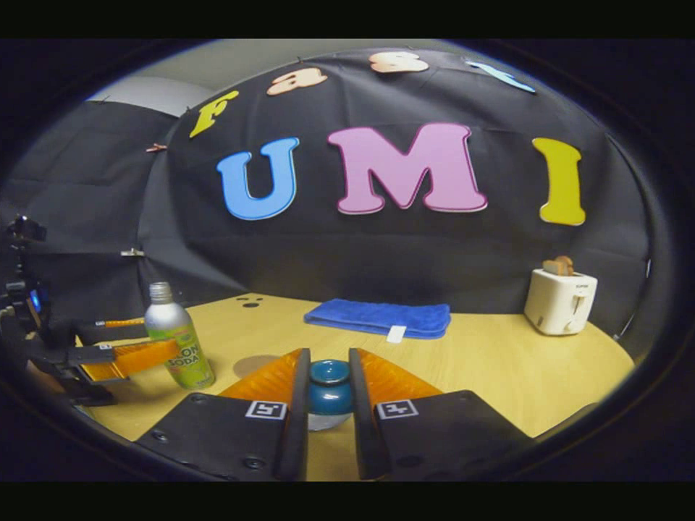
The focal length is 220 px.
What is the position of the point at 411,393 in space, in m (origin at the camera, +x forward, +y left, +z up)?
(0.078, -0.031, -0.067)

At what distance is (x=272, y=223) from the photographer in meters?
0.616

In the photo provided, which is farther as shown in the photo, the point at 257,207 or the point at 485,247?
the point at 257,207

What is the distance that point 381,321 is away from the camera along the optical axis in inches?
18.66

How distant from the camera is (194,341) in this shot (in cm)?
20.5

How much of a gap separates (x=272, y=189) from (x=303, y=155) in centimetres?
14.7

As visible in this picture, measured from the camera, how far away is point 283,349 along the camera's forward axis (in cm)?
36.7

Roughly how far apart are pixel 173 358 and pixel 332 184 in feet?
1.699

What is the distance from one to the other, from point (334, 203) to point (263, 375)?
19.54 inches

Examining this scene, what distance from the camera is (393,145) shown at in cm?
42.5

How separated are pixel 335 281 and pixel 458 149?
52.0 centimetres

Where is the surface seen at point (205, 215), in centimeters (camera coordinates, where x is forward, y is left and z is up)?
(66.5, 51.6, 20.1)

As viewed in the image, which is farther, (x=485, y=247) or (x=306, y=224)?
(x=306, y=224)

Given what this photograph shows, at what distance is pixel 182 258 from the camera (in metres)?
0.643

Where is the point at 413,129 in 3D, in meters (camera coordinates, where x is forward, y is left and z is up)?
(0.390, -0.162, 0.348)

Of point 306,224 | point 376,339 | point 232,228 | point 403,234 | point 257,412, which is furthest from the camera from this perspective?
point 232,228

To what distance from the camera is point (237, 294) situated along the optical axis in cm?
79.0

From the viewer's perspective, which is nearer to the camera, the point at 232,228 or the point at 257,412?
the point at 257,412

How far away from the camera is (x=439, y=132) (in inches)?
14.55

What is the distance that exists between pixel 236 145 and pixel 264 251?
0.438m

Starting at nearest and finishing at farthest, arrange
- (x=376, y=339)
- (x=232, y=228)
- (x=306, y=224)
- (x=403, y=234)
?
1. (x=376, y=339)
2. (x=403, y=234)
3. (x=306, y=224)
4. (x=232, y=228)

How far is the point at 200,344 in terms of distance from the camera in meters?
0.347

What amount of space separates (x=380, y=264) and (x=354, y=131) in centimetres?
39.1
